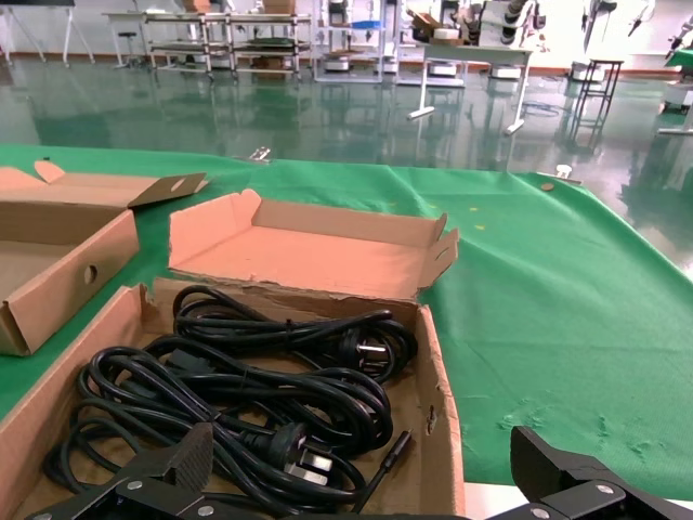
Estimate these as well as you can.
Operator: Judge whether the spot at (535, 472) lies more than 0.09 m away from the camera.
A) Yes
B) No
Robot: A) Yes
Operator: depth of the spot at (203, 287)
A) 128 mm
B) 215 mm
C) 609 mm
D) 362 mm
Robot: D) 362 mm
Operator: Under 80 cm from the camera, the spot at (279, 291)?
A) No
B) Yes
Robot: B) Yes
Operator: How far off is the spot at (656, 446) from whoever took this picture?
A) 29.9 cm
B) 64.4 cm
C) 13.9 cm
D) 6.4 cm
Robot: A) 29.9 cm
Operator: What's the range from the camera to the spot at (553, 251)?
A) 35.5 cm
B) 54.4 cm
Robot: B) 54.4 cm
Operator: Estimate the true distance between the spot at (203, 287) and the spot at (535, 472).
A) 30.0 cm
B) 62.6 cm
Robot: A) 30.0 cm
